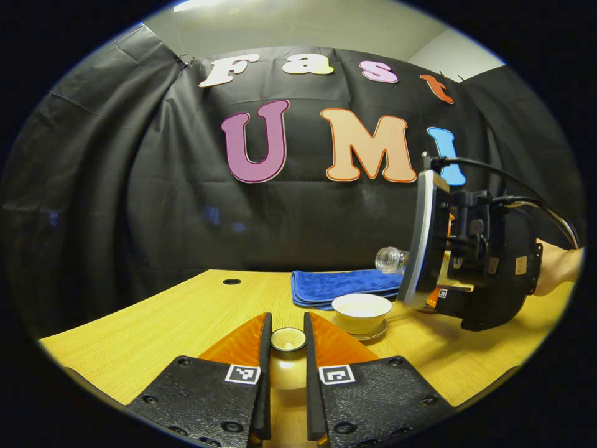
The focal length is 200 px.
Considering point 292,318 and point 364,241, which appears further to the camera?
point 364,241

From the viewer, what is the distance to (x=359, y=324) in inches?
8.27

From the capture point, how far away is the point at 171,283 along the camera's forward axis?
0.57 metres

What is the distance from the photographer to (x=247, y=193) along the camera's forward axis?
25.03 inches

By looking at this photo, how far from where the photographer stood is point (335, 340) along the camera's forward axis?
0.10 meters

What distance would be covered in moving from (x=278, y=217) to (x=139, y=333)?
20.93 inches

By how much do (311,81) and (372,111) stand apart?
0.28m

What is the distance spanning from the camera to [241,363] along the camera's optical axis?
0.245ft

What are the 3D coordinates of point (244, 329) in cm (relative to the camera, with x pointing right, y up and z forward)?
(-3.7, -8.4, 11.7)

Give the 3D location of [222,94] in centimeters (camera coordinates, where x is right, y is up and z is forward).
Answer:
(-30.7, 62.2, 62.2)

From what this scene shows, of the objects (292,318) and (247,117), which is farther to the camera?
(247,117)

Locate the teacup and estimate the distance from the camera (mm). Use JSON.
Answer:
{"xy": [361, 313], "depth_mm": 218}

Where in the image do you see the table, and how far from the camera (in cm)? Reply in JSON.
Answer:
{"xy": [153, 323], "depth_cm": 21.1}

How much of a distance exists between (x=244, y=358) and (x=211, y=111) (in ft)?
2.85

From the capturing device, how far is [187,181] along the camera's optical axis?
0.62 metres

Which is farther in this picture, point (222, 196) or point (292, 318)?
point (222, 196)

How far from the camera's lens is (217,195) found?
0.64m

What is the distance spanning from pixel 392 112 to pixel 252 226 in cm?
74.2

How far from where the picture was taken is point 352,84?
0.62 metres
